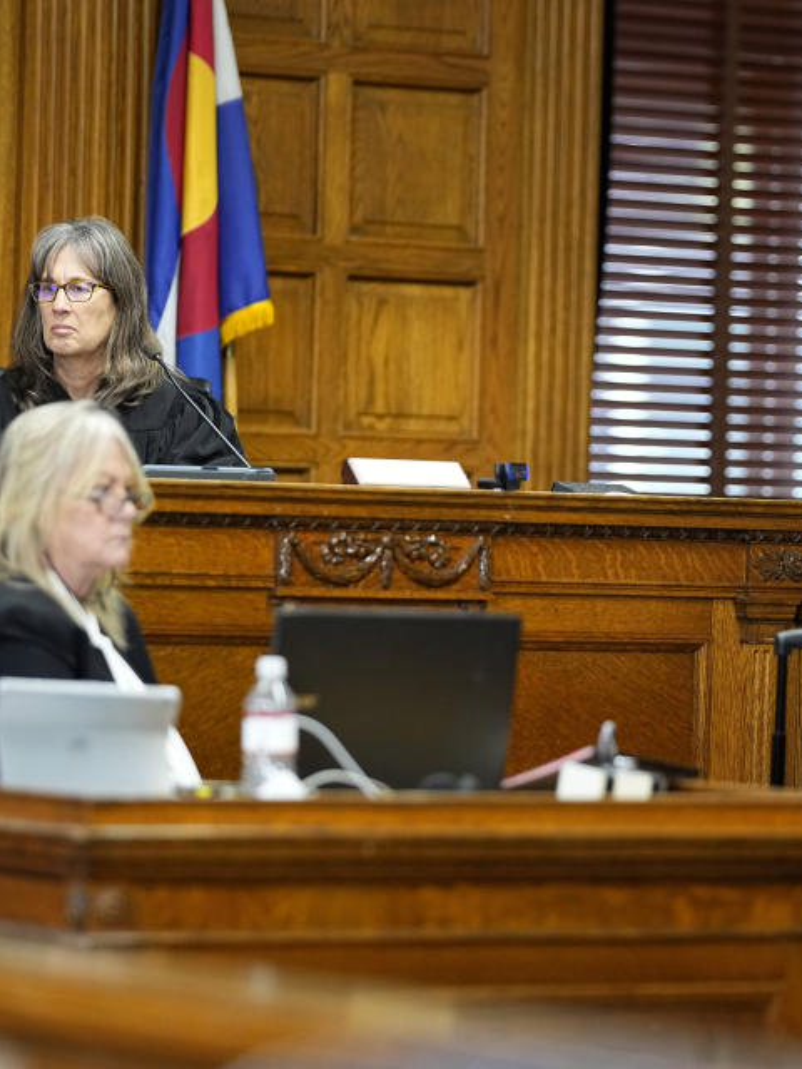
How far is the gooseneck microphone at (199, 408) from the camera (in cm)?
914.8
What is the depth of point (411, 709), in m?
5.61
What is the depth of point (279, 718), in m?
5.33
